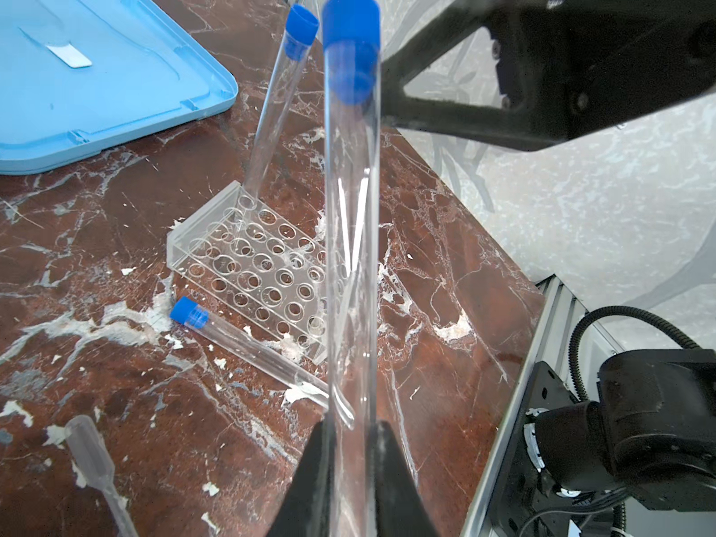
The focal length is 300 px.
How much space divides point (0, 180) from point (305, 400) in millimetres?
246

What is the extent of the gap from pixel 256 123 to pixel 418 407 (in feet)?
1.098

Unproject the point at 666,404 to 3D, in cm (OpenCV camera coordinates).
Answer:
(20.4, 8.4, 20.2)

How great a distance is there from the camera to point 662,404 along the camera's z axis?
20.3 centimetres

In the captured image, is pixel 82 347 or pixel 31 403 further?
pixel 82 347

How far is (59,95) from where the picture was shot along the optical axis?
239 millimetres

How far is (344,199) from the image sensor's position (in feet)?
0.274

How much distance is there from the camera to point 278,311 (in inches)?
9.65

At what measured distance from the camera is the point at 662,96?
0.292 feet

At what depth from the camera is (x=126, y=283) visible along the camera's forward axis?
0.202m

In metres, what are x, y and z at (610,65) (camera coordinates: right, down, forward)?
(0.084, -0.064, 0.102)

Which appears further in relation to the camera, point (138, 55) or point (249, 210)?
point (138, 55)

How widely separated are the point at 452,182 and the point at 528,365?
33.9 cm

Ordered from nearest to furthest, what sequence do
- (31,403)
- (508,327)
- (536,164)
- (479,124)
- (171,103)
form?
(479,124)
(31,403)
(171,103)
(508,327)
(536,164)

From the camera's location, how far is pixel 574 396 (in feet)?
1.215

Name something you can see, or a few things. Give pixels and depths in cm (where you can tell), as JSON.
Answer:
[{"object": "racked tube", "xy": [271, 117]}, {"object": "rack", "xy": [251, 270], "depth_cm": 25.1}, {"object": "held tube", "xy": [351, 233], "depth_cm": 8.4}, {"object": "pipette", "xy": [92, 455], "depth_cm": 15.4}, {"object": "loose tube", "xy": [246, 346], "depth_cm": 21.9}]

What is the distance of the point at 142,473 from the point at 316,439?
0.142 metres

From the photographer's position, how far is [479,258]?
443 millimetres
